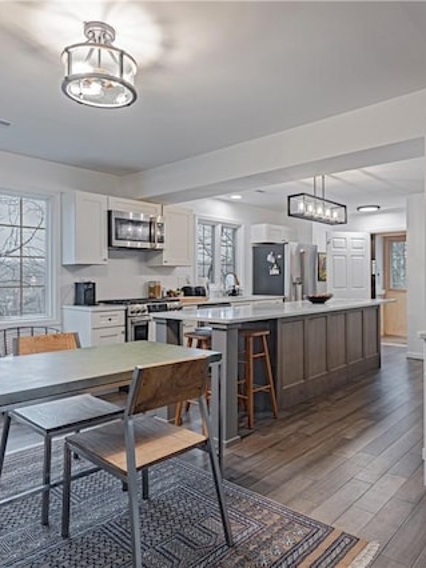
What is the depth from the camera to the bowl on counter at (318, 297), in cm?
519.1
